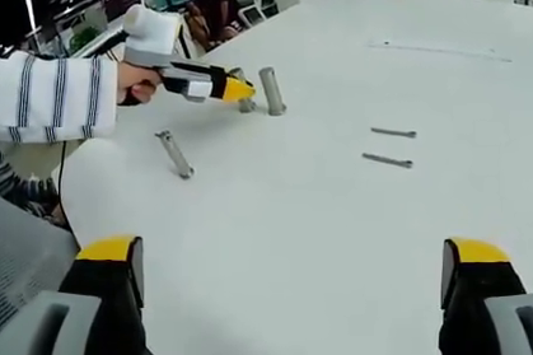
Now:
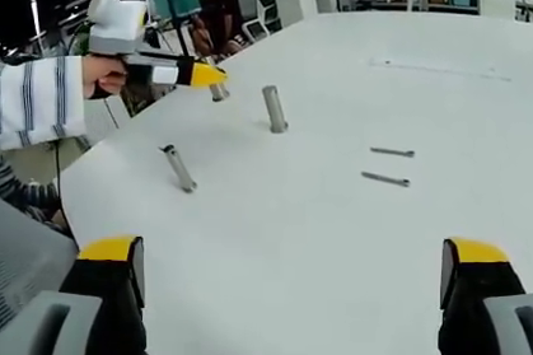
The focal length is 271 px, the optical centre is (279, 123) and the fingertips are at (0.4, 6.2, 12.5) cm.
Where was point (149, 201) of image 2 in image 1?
[147, 190]
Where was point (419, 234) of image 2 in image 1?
[421, 219]
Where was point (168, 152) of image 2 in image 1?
[163, 137]
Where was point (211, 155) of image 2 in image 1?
[209, 140]
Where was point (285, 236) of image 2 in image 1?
[285, 221]
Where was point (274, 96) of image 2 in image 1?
[271, 77]
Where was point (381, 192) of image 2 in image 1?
[382, 174]
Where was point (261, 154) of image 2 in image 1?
[259, 138]
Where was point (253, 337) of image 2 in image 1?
[254, 330]
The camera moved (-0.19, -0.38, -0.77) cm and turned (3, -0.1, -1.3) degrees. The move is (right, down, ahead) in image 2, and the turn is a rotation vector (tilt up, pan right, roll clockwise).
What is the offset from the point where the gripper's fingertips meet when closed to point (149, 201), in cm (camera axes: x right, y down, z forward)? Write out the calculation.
Match in image 1: (147, 190)
Lens distortion: too large to triangulate
Depth ≈ 30.9 cm
Right of the camera ≈ -16.8 cm
Down from the camera ≈ 10.1 cm
Offset = (right, down, depth) − fingertips = (-16.8, 10.1, 30.9) − (0.4, 6.2, 12.5) = (-17.2, 3.9, 18.4) cm
Between the fingers? no
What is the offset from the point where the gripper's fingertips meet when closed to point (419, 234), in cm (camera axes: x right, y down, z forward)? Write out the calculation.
Match in image 1: (421, 219)
Lens distortion: too large to triangulate
Depth ≈ 19.3 cm
Right of the camera ≈ 11.8 cm
Down from the camera ≈ 9.4 cm
Offset = (right, down, depth) − fingertips = (11.8, 9.4, 19.3) − (0.4, 6.2, 12.5) = (11.4, 3.2, 6.8) cm
Between the fingers? no
